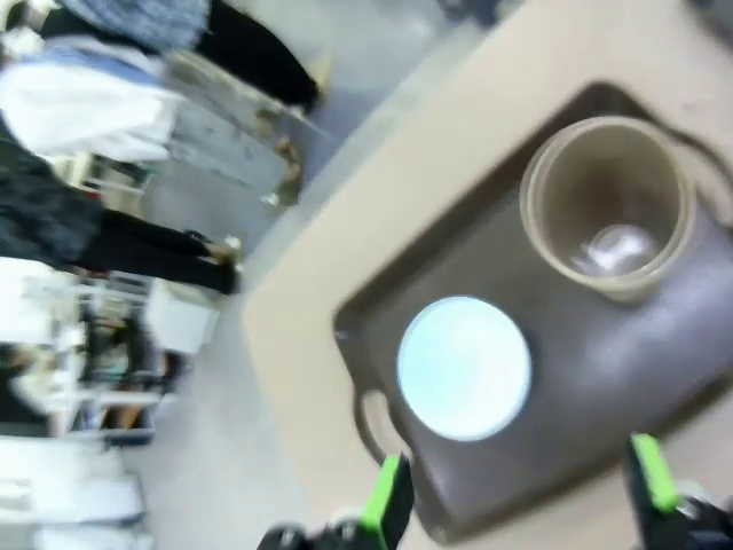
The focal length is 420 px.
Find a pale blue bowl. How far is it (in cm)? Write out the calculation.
Position in the image: (464, 367)
Edges: (416, 415), (511, 320)
Size in pixels = √((511 - 416)² + (415 - 320)²) = 134 px
Actual size ≈ 11.8 cm
Distance from the camera = focal length × actual size / size in pixels = 420 × 11.8 / 134 = 37.0 cm
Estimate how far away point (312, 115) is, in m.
1.624
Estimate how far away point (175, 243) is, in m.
1.598
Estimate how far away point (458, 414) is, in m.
0.341
